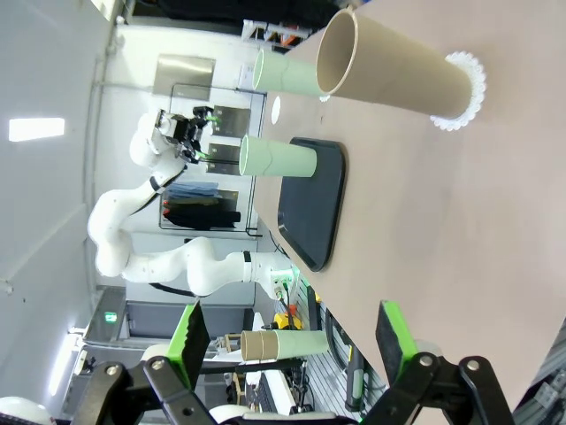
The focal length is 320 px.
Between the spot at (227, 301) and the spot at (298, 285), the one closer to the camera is the spot at (298, 285).
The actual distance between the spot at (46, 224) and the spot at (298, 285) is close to 2.87 m.
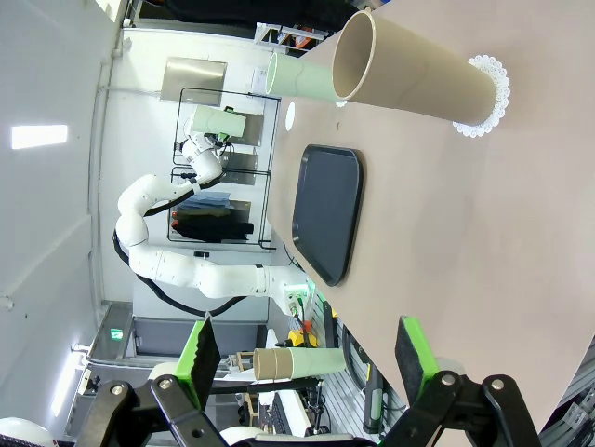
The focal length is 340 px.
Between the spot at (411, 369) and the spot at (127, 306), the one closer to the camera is the spot at (411, 369).
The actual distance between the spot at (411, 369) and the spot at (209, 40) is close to 5.05 m.
